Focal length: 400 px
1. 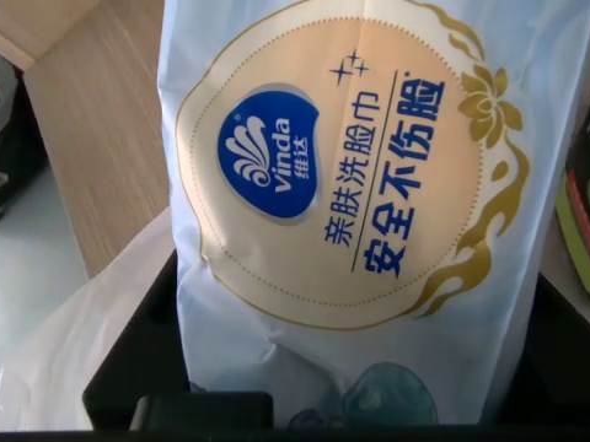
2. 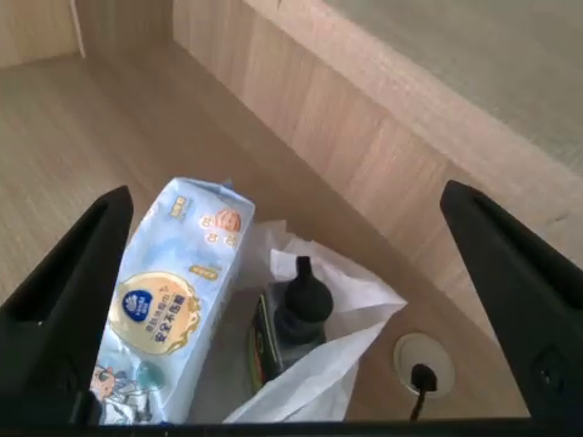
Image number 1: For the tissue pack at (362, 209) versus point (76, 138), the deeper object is point (76, 138).
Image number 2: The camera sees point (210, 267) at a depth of twenty-seven centimetres.
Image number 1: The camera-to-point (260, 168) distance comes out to seven centimetres.
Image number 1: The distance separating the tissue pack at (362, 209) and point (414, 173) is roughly one centimetre.
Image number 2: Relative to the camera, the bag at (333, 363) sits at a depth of twenty-three centimetres.
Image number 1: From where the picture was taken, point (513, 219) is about seven centimetres away.
